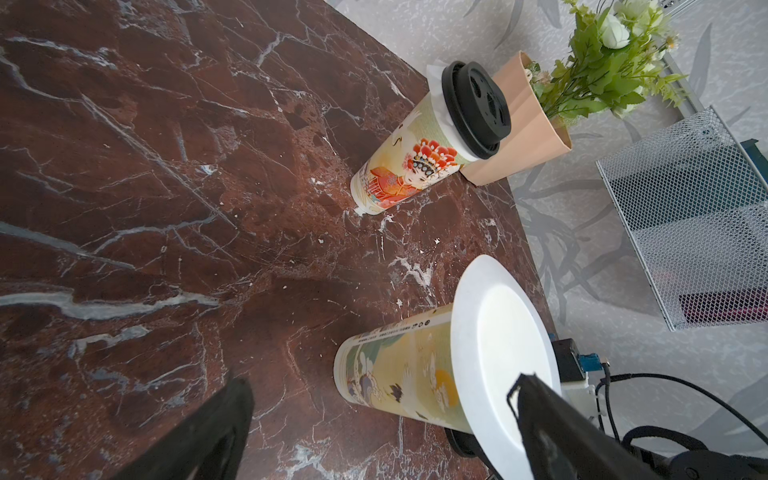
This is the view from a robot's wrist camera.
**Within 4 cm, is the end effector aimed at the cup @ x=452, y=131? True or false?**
false

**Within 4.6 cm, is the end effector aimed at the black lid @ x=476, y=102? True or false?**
false

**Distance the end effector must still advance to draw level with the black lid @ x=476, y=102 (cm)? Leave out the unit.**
18.8

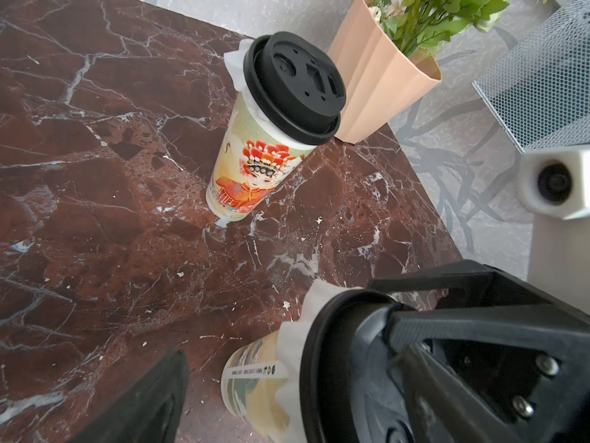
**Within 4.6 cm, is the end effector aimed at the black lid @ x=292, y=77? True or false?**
false

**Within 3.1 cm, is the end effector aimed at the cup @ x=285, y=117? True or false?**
false

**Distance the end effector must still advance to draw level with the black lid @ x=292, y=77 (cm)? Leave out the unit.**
13.9

